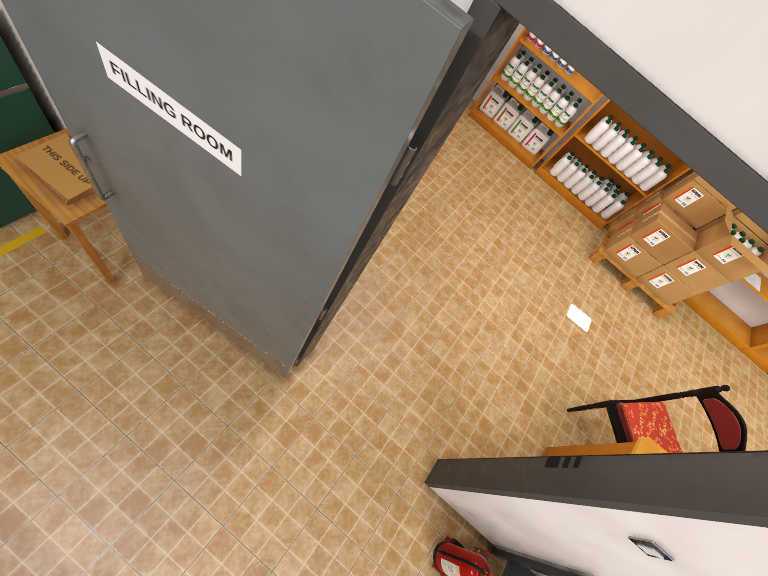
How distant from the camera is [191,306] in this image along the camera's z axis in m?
2.139

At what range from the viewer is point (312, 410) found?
222.1 cm

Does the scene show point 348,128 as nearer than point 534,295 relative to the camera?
Yes

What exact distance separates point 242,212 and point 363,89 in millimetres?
604

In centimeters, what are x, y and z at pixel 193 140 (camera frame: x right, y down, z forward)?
(-46.8, -36.2, 90.5)

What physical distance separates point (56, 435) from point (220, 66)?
202.9 centimetres

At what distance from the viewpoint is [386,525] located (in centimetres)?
209.9

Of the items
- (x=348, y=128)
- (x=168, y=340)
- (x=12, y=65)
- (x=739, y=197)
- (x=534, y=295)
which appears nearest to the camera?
(x=739, y=197)

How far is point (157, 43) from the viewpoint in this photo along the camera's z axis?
28.64 inches

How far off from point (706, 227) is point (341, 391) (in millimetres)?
3406

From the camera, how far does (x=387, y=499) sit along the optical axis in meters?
2.157

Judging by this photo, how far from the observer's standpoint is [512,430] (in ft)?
8.569

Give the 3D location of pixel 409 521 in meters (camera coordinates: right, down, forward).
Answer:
(0.149, 1.361, 2.148)

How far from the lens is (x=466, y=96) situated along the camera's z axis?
0.701 m

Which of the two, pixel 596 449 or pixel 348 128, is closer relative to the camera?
pixel 348 128

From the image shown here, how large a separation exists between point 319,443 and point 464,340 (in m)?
1.279

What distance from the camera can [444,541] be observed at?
7.061ft

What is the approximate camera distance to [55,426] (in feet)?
5.893

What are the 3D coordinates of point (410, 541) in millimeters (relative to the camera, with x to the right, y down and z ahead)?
(152, 1450, 2107)

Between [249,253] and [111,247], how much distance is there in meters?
1.576

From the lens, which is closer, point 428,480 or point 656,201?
point 428,480

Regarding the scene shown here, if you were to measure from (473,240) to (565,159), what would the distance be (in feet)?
4.696

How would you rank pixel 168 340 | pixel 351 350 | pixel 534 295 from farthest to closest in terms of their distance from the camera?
pixel 534 295, pixel 351 350, pixel 168 340
